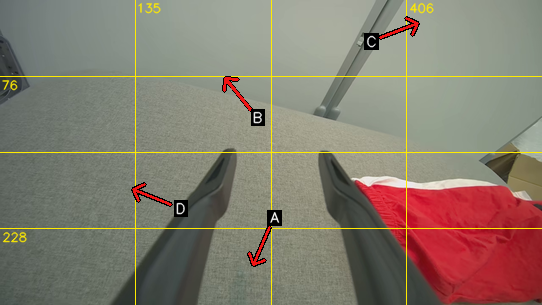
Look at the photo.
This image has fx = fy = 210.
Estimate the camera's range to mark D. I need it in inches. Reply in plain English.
The distance between the lens and mark D is 7.7 inches.
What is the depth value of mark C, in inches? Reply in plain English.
Measured from the camera, mark C is 20.7 inches away.
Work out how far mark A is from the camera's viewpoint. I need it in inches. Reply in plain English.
In this image, the depth of mark A is roughly 7.2 inches.
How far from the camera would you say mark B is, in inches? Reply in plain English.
From the viewpoint of this photo, mark B is 23.5 inches away.
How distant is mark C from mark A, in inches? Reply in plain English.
distance from mark A to mark C is roughly 26.6 inches
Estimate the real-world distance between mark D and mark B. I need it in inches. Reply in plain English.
From mark D to mark B it is 18.3 inches.
